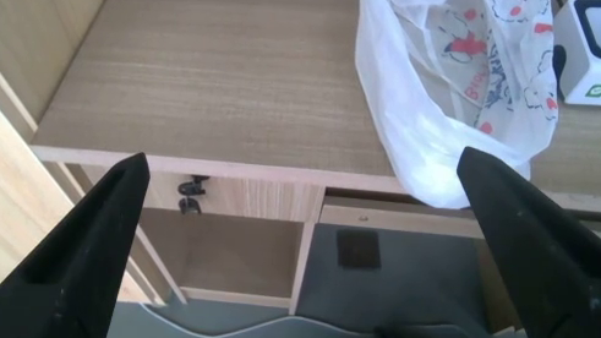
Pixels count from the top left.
**Tell me how far into the scene the spot at (192, 114) sits, measured from the camera.**
approximately 43.8 centimeters

**Can you tell how far the spot at (435, 18) is from the camera?**
approximately 55.8 centimeters

**i need the depth for the spot at (468, 225)**
approximately 53.4 centimeters

